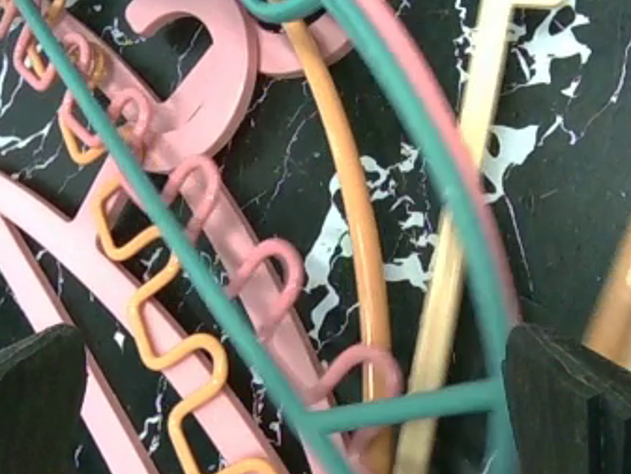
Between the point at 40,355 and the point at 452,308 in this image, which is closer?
the point at 40,355

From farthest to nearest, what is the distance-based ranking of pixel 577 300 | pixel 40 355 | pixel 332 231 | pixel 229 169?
pixel 229 169
pixel 332 231
pixel 577 300
pixel 40 355

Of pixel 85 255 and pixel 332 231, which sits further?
pixel 85 255

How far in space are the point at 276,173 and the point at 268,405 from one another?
8.5cm

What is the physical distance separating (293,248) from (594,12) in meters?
0.125

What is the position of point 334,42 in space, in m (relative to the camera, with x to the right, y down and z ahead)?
(0.007, -0.069, 0.263)

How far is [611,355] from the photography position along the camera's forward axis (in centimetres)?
18.2

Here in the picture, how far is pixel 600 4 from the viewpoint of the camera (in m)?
0.221

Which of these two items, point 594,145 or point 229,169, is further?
point 229,169

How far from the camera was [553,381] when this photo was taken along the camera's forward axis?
120mm

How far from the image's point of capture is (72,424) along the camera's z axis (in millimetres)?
142

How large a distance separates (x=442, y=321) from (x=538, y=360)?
0.304 feet

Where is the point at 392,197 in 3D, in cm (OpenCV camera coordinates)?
(2.6, -1.3, 25.0)

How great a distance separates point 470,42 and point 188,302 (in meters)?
0.143

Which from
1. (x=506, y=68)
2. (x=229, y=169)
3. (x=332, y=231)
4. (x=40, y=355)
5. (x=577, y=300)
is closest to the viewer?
(x=40, y=355)

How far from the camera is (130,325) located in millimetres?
282

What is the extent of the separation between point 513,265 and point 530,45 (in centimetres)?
6.9

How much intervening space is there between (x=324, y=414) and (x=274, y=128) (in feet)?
0.360

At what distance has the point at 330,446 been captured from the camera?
228 mm

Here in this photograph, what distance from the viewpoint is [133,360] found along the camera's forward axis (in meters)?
0.301

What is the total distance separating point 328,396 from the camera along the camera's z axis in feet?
0.812

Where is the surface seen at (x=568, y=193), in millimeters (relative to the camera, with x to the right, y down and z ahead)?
(76, -13, 220)

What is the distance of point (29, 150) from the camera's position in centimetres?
35.3
